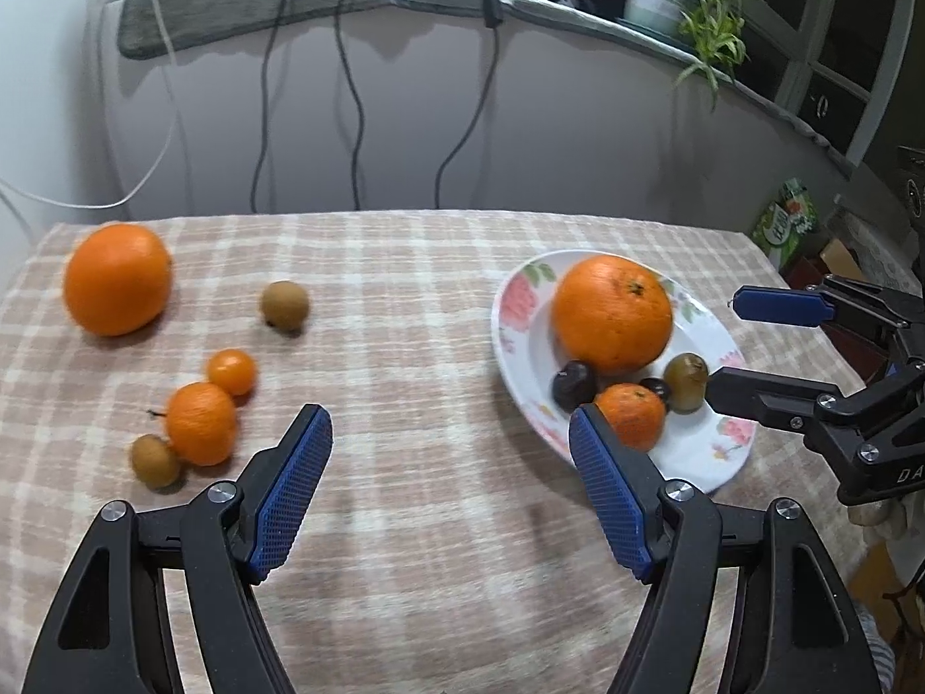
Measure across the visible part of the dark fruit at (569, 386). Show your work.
Actual size: about 2.5 cm
Opposite edges: (552, 395), (595, 374)
Size in pixels = sqrt((595 - 552)^2 + (395 - 374)^2) = 48 px
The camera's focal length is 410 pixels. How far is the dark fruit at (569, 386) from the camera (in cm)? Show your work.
Distance = focal length * actual size / size in pixels = 410 * 2.5 / 48 = 21.4 cm
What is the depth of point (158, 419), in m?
0.163
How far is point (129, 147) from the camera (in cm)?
35.5
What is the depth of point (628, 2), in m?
0.473
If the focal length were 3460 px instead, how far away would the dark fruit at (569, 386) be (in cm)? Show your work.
Distance = focal length * actual size / size in pixels = 3460 * 2.5 / 48 = 180.2 cm
